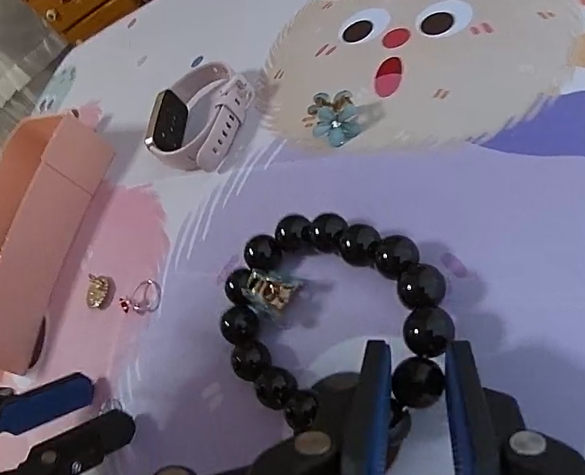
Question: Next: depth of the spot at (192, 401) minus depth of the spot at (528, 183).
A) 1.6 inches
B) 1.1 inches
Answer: A)

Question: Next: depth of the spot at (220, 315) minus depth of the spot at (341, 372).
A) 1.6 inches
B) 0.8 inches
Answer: A)

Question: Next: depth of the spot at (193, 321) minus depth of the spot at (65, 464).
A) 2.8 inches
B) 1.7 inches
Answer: B)

